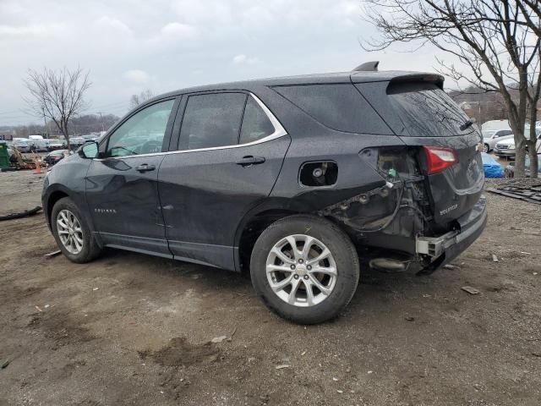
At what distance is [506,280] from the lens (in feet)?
12.1

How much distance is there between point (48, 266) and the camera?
184 inches

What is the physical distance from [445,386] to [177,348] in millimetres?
1699

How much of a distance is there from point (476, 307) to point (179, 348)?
7.44ft

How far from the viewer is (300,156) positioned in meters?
2.88

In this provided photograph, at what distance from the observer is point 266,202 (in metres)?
3.01

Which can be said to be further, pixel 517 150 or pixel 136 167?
pixel 517 150

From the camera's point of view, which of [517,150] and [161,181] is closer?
[161,181]

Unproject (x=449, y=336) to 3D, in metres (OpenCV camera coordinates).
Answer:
(1.22, 0.91, 2.78)

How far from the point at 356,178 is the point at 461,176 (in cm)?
82

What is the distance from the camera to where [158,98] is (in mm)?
3879

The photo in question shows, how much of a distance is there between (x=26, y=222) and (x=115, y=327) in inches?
207

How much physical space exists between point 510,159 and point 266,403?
89.1 feet

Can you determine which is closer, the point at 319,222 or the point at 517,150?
the point at 319,222

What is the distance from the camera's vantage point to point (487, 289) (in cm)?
350

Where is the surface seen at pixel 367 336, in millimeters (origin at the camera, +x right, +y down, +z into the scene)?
(669, 921, 2824)

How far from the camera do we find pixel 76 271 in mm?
4453

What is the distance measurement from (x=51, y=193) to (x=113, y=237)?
1.18 metres

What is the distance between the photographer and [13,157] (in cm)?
2662

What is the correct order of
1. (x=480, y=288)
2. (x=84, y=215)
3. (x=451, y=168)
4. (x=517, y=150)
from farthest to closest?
(x=517, y=150) → (x=84, y=215) → (x=480, y=288) → (x=451, y=168)

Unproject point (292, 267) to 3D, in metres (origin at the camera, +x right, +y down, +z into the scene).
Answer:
(0.16, 0.47, 2.97)

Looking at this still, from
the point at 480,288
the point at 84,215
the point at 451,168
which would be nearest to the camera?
the point at 451,168

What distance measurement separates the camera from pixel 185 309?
339 centimetres
